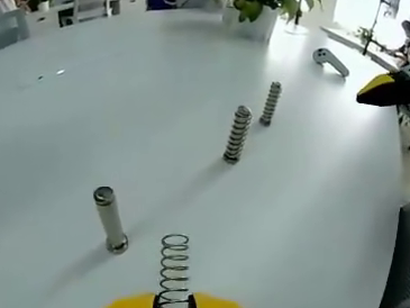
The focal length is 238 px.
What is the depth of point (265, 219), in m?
0.190
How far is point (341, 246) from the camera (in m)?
0.173
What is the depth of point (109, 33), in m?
0.627
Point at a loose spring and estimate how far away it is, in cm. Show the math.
Position in the image: (174, 277)
Endpoints: (159, 280), (188, 280)
Apparent span = 188 - 159 = 29 px
True span ≈ 1.9 cm
Depth = focal length · true span / apparent span = 238 · 1.9 / 29 = 15.6 cm
